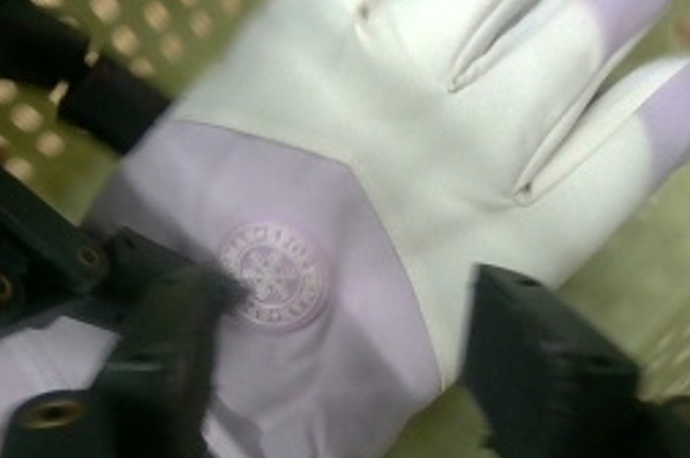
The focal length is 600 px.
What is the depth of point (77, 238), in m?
0.10
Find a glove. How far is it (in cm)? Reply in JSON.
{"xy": [396, 145], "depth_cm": 13.2}
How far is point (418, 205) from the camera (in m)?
0.13
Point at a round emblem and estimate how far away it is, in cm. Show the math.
Position in the image: (268, 257)
Edges: (259, 224), (296, 329)
Span in the image = sqrt((296 - 259)^2 + (329 - 224)^2) = 111 px
Actual span: about 2.5 cm
Distance = focal length * actual span / span in the image = 600 * 2.5 / 111 = 13.5 cm
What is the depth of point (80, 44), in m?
0.15
